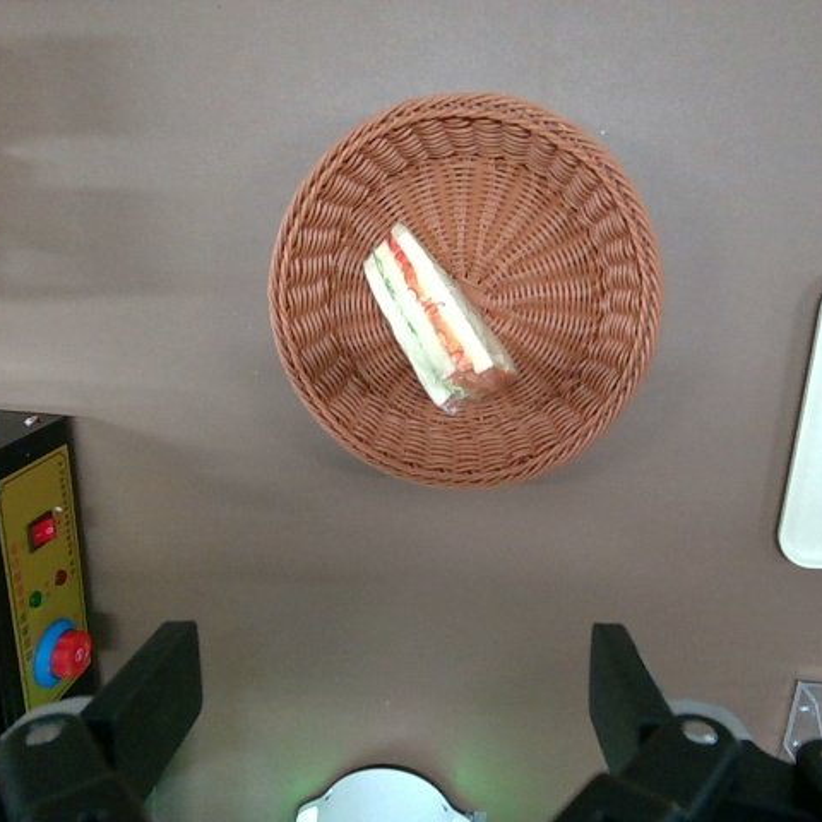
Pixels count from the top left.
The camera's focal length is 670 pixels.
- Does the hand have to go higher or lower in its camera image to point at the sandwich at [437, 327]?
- up
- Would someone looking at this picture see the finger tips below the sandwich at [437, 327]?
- yes
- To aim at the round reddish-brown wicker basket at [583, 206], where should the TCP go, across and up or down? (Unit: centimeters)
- 11.5 cm to the right and 15.5 cm up
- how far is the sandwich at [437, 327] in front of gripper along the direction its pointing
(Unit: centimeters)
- 30.8 cm
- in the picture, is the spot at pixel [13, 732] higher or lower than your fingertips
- lower
